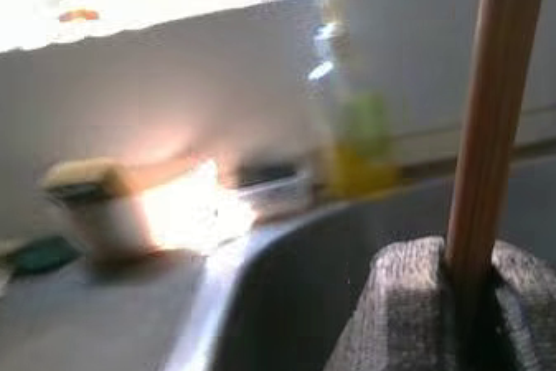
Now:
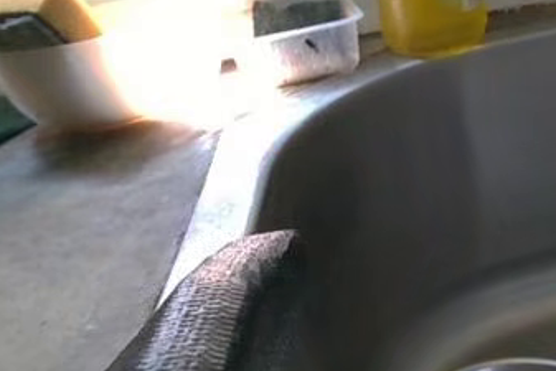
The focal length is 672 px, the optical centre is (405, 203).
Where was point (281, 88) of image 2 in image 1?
[255, 222]
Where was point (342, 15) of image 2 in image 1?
[295, 175]
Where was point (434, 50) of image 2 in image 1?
[359, 196]
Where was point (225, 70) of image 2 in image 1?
[212, 216]
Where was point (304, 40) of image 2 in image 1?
[270, 191]
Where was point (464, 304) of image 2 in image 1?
out of view
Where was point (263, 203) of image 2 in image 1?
[237, 293]
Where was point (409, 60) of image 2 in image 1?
[342, 203]
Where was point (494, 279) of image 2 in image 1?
hidden
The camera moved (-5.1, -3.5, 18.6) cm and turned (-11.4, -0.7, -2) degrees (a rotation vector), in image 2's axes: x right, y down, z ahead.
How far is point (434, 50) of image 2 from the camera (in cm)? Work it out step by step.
Same point in image 1: (359, 196)
Lens distortion: small
Without the rotation = (359, 196) rotated by (11.4, 0.7, 2) degrees = (369, 59)
Disparity in x = 369 − 434 = -65 px
Pixels from centre = 369 − 405 = -36 px
Depth = (focal length × move right − pixels from centre × move ahead) / disparity = (672 × (-5.1) − (-36) × 18.6) / (-65) = (-3427.2 − (-669.6)) / (-65) = -2757.6 / (-65) = 42.4 cm
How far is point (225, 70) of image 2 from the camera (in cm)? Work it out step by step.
Same point in image 1: (212, 216)
Lens distortion: small
Without the rotation = (212, 216) rotated by (11.4, 0.7, 2) degrees = (220, 74)
Disparity in x = 220 − 225 = -5 px, too small to triangulate
Depth ≈ 41.7 cm
